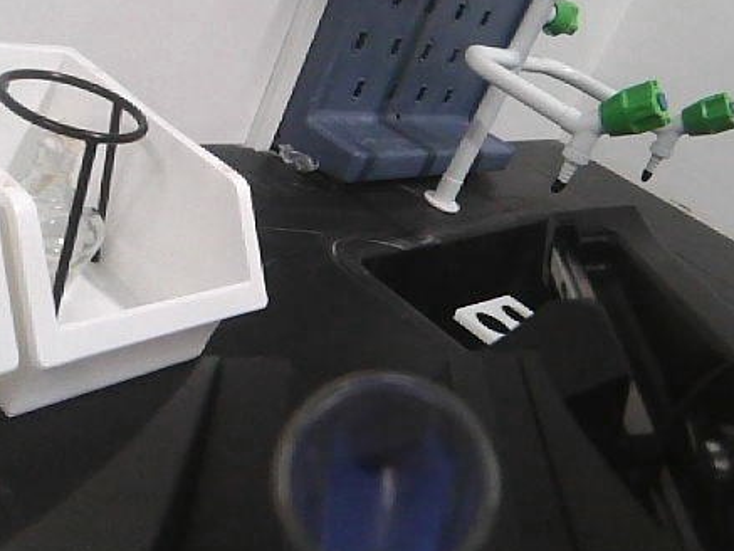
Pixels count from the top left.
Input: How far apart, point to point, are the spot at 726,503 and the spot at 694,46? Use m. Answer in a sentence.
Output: The vector from the spot at 726,503 to the spot at 694,46 has a length of 1.336 meters.
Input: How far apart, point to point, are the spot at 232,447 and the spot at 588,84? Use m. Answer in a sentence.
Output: The vector from the spot at 232,447 to the spot at 588,84 has a length of 0.918 meters.
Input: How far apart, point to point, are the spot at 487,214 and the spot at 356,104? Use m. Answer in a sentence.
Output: The vector from the spot at 487,214 to the spot at 356,104 has a length of 0.209 meters.
